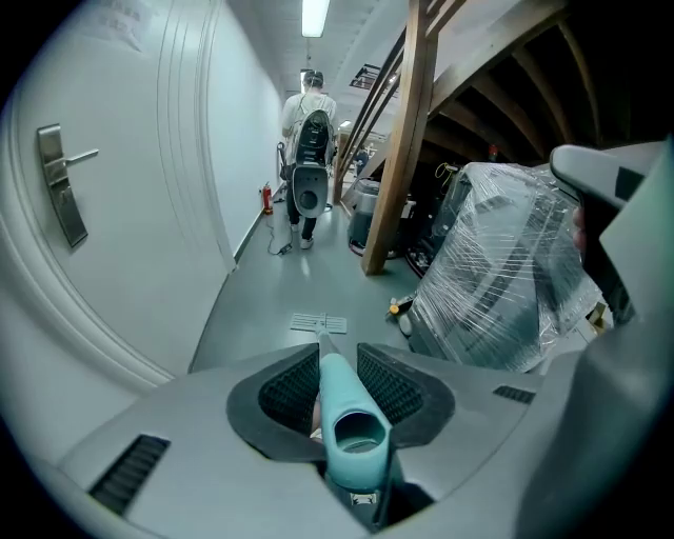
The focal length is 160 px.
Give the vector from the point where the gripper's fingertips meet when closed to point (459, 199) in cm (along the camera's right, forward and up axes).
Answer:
(65.4, 58.0, 42.5)

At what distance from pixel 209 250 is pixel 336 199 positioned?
116.65 inches

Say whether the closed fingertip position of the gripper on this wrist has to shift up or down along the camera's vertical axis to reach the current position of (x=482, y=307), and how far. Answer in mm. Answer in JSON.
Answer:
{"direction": "down", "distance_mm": 125}

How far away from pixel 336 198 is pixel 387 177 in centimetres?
252.0

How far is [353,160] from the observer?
2.31 meters

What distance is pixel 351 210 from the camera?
9.019ft

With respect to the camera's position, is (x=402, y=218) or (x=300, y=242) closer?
(x=402, y=218)

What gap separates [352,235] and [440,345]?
5.015 feet

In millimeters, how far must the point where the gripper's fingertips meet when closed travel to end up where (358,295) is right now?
1369

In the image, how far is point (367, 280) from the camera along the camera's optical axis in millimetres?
1616

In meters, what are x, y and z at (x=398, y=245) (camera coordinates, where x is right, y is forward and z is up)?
(0.783, 1.917, 0.286)

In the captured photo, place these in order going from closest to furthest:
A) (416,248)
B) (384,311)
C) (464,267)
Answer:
(464,267) < (384,311) < (416,248)

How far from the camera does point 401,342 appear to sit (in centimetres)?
110.4

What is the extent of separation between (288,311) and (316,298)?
0.27 metres

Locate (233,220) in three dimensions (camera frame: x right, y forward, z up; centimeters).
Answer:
(-110.2, 149.3, 51.4)

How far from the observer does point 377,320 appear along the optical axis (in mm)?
1252

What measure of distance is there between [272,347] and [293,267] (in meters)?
0.87

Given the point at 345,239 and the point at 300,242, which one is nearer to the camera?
the point at 300,242

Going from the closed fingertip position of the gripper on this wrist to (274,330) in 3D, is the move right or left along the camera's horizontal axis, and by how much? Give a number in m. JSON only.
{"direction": "left", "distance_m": 0.465}

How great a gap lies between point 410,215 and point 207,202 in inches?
76.55

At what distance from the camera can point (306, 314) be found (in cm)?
123.6

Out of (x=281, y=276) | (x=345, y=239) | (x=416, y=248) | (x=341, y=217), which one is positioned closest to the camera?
(x=281, y=276)

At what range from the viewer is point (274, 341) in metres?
1.02

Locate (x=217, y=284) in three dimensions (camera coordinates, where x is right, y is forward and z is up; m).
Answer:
(-1.044, 1.206, -0.144)

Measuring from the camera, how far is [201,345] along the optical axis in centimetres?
86.4

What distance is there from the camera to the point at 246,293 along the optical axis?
4.313 ft

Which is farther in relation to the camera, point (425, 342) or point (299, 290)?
point (299, 290)
